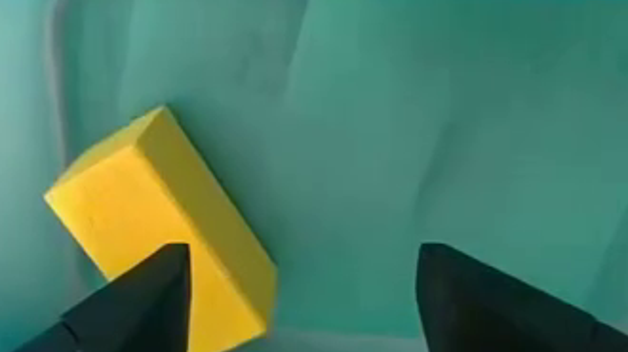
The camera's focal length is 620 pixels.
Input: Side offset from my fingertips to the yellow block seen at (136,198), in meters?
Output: 0.036 m left
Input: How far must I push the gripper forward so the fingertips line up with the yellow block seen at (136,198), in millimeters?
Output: 43 mm
